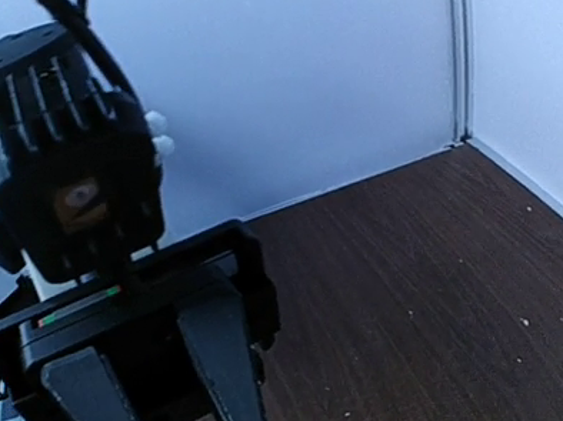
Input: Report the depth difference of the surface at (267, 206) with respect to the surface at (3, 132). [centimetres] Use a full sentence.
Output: Along the optical axis, the surface at (267, 206) lies beyond the surface at (3, 132) by 74.6 centimetres.
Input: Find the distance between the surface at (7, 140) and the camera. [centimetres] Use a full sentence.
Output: From the look of it, the surface at (7, 140) is 7.9 centimetres from the camera.
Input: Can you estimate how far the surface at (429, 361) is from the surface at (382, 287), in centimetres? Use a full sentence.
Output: The actual distance between the surface at (382, 287) and the surface at (429, 361) is close to 12.5 centimetres.
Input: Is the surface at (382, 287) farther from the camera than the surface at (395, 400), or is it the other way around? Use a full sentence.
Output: Of the pair the surface at (382, 287) and the surface at (395, 400), the one farther out is the surface at (382, 287).
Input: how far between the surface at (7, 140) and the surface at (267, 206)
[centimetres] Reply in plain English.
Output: Straight-line distance, the surface at (7, 140) to the surface at (267, 206): 74.7 centimetres.
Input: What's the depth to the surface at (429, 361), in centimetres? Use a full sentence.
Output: Looking through the camera, the surface at (429, 361) is about 50.2 centimetres away.
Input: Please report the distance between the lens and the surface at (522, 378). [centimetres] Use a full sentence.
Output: The camera depth at the surface at (522, 378) is 45.8 centimetres.
